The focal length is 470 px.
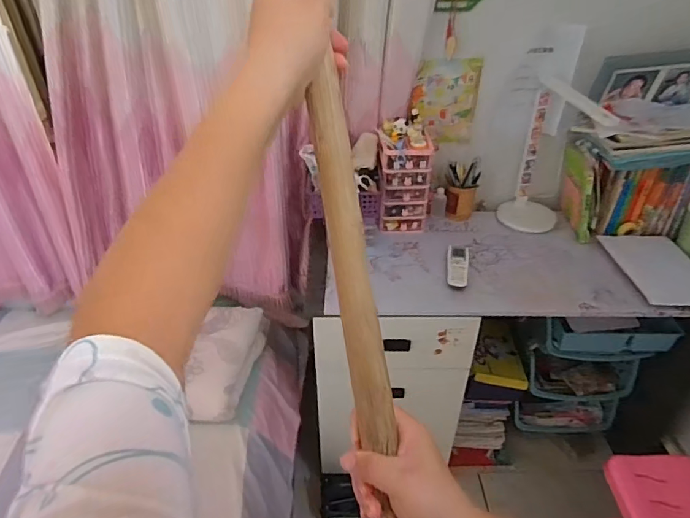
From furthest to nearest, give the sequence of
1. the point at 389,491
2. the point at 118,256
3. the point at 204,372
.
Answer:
the point at 204,372 > the point at 389,491 > the point at 118,256

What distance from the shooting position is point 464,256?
4.081 ft

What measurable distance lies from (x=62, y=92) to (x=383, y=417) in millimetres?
1141

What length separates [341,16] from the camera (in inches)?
46.64

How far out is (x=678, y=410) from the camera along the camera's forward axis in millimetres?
1460

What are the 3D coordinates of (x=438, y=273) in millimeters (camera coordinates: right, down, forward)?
(239, 37, 1208)

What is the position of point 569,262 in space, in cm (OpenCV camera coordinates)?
(59.1, 0.9, 124.0)

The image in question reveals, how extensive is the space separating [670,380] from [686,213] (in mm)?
532

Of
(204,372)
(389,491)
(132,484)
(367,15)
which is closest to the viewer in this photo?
(132,484)

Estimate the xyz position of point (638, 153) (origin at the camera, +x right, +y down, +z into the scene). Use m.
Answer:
(0.758, -0.272, 1.217)

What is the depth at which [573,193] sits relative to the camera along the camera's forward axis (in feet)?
4.71

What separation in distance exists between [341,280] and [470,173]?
1.11 m

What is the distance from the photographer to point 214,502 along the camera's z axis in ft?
3.65

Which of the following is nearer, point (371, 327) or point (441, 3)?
point (371, 327)

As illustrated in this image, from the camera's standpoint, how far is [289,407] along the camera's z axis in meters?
1.44

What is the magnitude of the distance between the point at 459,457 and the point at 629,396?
617 mm

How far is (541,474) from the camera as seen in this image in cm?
160.3

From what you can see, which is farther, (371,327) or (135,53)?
(135,53)

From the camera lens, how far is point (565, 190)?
1.45 meters

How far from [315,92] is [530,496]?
1632mm

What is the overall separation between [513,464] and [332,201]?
62.39 inches

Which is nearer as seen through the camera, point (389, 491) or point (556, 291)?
point (389, 491)

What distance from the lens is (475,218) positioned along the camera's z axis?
140.7 centimetres
